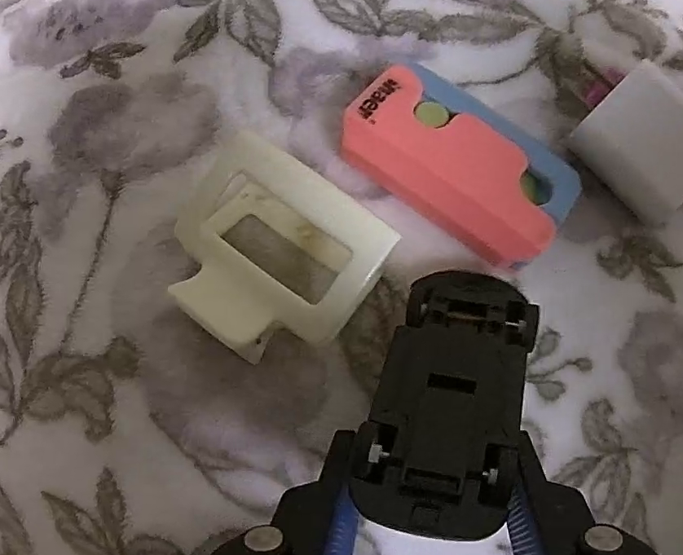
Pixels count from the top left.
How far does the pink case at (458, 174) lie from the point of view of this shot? 13.4 cm
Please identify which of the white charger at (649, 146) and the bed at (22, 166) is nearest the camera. The white charger
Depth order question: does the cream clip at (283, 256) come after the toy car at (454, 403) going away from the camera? Yes
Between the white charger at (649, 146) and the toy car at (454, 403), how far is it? 10.4 cm
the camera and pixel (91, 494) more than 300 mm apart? No
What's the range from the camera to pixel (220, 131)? 15.8 cm
